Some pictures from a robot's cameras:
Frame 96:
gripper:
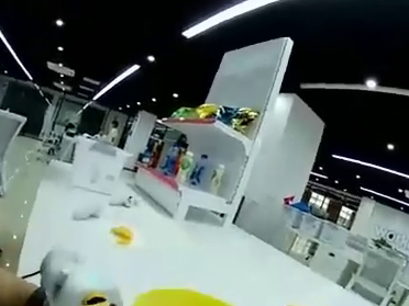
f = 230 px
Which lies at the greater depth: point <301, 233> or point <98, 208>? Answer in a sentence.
Comparing point <98, 208> and point <301, 233>, the more distant object is point <301, 233>.
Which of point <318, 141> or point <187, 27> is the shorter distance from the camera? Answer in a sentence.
Looking at point <318, 141> and point <187, 27>, what sits nearer the lens is point <187, 27>.
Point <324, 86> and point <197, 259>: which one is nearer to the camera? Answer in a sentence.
Looking at point <324, 86> and point <197, 259>, what sits nearer the lens is point <197, 259>.
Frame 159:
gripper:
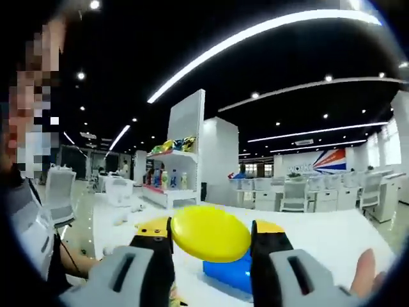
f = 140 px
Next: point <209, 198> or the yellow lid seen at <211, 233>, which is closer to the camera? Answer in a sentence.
For point <209, 198> versus the yellow lid seen at <211, 233>, closer to the camera is the yellow lid seen at <211, 233>.
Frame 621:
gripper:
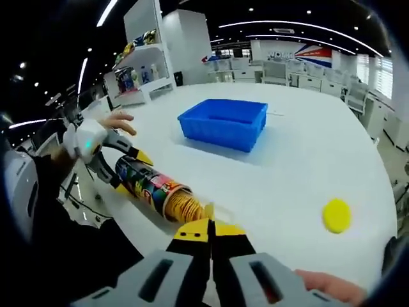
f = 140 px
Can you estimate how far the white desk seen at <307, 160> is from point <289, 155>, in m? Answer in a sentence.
Measured in 3D, the distance from point <289, 155> to the white desk seen at <307, 160> is 0.05 metres.
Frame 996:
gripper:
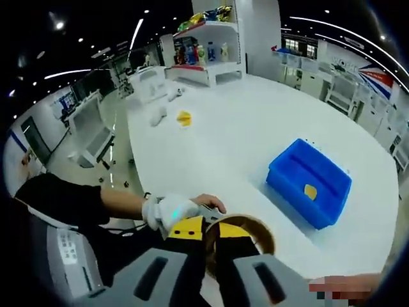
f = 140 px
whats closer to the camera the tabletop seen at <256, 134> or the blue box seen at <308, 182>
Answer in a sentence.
Of the blue box seen at <308, 182> and the tabletop seen at <256, 134>, the one nearer the lens is the blue box.
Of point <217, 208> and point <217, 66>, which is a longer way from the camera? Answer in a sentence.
In terms of distance to the camera, between point <217, 208> and point <217, 66> the larger belongs to point <217, 66>.
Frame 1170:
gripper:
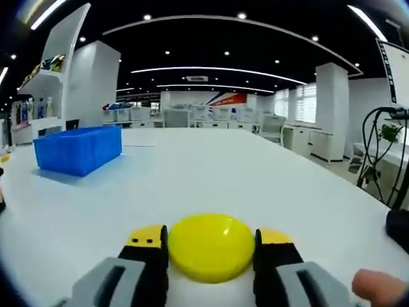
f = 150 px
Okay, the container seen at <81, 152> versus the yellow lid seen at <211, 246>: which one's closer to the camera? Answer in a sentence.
Looking at the container seen at <81, 152> and the yellow lid seen at <211, 246>, the camera sits closer to the yellow lid.
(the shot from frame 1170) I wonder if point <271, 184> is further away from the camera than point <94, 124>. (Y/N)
N
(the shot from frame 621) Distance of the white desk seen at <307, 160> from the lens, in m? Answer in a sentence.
Along the camera's viewing axis, the white desk seen at <307, 160> is 0.27 metres out.
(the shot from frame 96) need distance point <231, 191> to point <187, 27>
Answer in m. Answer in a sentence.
The Euclidean distance from point <231, 191> to point <187, 27> measures 2.19 metres.
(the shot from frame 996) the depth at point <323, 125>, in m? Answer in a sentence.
The depth of point <323, 125> is 0.50 metres.
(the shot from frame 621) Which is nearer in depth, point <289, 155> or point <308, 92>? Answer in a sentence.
In the depth comparison of point <289, 155> and point <308, 92>, the closer one is point <289, 155>.
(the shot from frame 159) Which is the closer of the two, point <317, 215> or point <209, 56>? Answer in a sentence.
Between point <317, 215> and point <209, 56>, the one closer to the camera is point <317, 215>.
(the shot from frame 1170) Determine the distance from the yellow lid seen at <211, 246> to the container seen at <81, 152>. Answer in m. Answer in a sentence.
The distance from the yellow lid seen at <211, 246> to the container seen at <81, 152> is 0.26 metres.
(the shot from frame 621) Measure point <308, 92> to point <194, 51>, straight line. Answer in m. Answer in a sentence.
In the real scene, point <308, 92> and point <194, 51> are separated by 2.77 metres, point to point.
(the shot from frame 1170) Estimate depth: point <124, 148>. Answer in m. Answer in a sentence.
The distance between the lens and point <124, 148> is 0.43 metres.
